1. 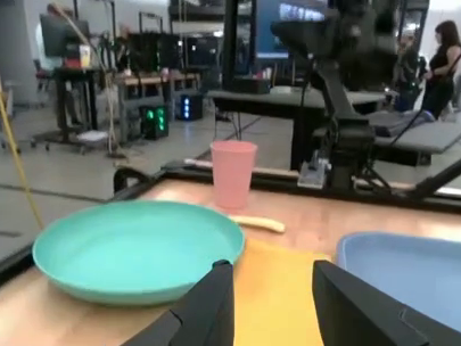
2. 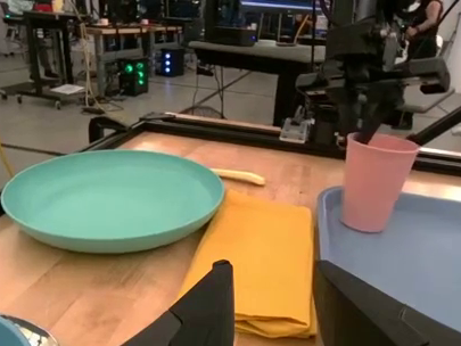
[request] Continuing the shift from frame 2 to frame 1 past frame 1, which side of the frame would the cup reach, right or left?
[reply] left
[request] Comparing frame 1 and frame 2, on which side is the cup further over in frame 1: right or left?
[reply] left
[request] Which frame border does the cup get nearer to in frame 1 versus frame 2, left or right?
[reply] left
